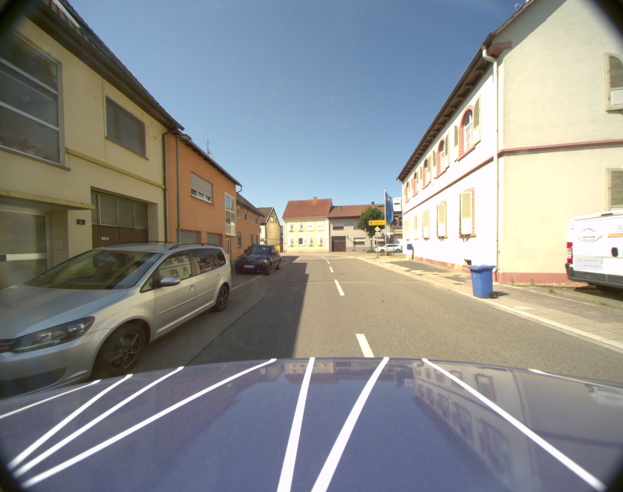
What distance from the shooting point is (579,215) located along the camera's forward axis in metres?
7.03

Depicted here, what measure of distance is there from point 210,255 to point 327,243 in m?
39.7

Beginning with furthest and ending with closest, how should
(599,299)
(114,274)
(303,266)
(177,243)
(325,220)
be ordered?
(325,220) > (303,266) > (177,243) > (599,299) > (114,274)

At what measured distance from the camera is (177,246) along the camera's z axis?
10.5 meters

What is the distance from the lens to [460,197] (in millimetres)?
10032

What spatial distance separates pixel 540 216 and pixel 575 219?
98 cm

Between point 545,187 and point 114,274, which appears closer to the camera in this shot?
point 114,274

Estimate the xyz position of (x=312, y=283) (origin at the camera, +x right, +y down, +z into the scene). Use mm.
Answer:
(-1, 1566, 9872)

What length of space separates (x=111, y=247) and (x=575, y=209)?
1517 centimetres

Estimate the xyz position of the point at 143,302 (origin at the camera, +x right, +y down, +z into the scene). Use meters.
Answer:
(-2.36, 0.75, 3.06)

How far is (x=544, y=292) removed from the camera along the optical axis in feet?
22.2

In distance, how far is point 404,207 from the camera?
22395mm

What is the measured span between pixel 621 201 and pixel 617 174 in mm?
853

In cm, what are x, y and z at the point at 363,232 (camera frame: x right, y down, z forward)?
(994, -308, 4296)

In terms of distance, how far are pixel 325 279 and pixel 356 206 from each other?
3935 centimetres

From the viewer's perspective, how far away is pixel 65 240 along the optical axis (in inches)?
220

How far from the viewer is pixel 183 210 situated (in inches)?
422

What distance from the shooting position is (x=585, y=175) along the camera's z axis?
6.99 metres

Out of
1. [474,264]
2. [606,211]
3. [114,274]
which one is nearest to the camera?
[114,274]

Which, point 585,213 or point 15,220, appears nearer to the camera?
point 15,220

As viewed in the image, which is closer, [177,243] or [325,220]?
[177,243]

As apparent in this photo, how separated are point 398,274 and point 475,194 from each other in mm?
5211

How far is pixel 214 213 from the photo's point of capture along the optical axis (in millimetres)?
14171
